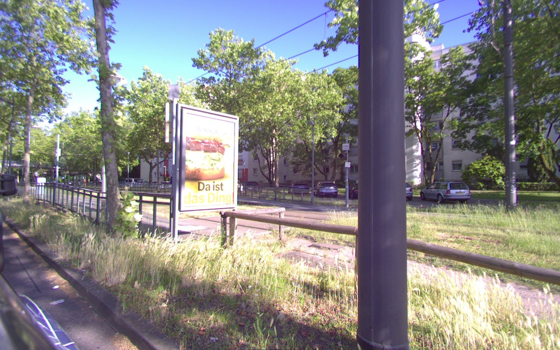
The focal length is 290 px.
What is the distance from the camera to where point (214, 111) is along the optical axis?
233 inches

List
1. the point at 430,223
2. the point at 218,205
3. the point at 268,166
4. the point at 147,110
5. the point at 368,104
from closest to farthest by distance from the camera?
the point at 368,104, the point at 218,205, the point at 430,223, the point at 147,110, the point at 268,166

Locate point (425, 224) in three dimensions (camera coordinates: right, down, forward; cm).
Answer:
(464, 152, 901)

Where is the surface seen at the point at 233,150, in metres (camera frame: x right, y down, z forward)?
(-0.91, -0.48, 6.22)

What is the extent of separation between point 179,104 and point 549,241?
7957 mm

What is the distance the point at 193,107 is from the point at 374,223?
6047 mm

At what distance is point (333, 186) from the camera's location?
84.8ft

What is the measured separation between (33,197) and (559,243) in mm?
21070

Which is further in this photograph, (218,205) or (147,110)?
(147,110)

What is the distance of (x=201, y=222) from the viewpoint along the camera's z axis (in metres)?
9.59

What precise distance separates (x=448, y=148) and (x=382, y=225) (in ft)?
118

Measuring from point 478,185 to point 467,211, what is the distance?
25.3m

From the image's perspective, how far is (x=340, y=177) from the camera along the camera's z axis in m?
47.5

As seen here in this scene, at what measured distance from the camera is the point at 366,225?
859 centimetres

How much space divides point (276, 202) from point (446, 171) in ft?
100

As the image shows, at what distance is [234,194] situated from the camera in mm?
6188

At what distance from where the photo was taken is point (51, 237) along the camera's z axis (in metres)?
6.78

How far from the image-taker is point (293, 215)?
11904 mm

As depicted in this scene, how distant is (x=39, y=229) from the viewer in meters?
7.22

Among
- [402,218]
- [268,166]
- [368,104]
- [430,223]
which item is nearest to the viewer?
[368,104]

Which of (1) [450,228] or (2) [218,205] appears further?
(1) [450,228]

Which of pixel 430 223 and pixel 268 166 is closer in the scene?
pixel 430 223

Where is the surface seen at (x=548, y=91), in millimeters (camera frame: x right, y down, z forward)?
(17925, -5276, 19138)
